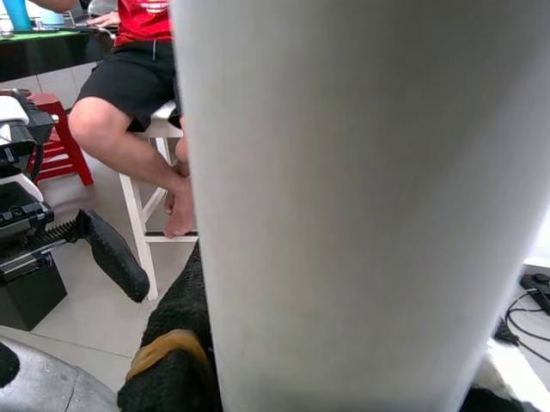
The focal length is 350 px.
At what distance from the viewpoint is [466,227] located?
67mm

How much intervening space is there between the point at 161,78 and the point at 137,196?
36.3 cm

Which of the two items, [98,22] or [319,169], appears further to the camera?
[98,22]

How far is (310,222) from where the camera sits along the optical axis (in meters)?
0.070

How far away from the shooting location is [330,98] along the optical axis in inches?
2.39

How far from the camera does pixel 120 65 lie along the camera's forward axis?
86.9cm

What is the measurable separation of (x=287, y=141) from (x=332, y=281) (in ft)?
0.103

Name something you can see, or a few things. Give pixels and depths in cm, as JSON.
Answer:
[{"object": "white leg", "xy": [344, 196], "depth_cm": 6.7}, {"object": "seated person", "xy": [137, 94], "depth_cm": 86.5}]

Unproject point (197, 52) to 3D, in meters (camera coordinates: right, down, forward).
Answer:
(-0.015, -0.030, 0.069)

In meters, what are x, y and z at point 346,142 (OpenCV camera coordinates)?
(0.013, -0.011, 0.063)

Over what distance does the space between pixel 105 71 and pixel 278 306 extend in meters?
0.954

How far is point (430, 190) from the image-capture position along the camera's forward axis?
0.064 meters

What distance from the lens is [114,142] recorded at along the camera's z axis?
0.850m

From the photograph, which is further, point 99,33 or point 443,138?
point 99,33

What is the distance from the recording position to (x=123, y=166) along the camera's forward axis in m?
0.877

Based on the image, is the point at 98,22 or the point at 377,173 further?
the point at 98,22

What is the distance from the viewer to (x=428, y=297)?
0.242ft

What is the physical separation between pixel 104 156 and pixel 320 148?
0.902 meters
